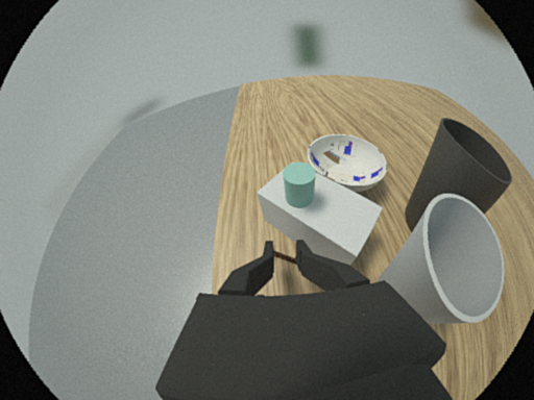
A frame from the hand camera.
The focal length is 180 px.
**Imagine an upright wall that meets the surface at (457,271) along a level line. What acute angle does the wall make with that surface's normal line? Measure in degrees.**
About 83 deg.

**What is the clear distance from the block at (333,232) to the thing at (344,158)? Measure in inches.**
About 0.4 inches.

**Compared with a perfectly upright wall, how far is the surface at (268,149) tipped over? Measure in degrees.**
About 90 deg.

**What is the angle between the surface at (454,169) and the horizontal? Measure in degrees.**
About 89 deg.

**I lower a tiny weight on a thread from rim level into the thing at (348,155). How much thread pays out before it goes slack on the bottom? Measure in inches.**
About 1.3 inches.

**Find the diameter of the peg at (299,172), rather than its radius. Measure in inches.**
About 1.0 inches.

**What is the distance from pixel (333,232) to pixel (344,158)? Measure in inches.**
About 5.8 inches.

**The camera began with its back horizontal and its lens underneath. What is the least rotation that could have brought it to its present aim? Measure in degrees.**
About 40 deg.

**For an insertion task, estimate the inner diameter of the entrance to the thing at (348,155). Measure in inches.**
About 3.7 inches.

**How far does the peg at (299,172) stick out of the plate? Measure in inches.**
About 1.1 inches.

